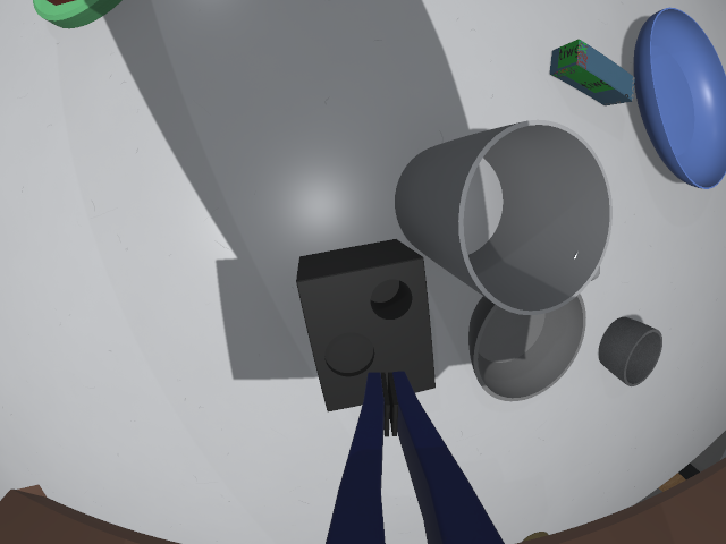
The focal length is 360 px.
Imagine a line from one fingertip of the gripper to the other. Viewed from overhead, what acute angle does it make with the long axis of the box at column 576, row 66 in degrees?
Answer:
13
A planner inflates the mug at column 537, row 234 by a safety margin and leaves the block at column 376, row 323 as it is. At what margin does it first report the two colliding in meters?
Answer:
0.004
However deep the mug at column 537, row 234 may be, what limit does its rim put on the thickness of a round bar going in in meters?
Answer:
0.068
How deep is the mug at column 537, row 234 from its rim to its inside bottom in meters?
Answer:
0.089
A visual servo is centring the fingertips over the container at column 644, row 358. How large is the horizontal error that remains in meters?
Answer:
0.238
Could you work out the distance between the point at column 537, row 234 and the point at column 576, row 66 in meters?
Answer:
0.114
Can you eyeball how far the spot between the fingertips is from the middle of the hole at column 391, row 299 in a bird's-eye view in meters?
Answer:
0.024
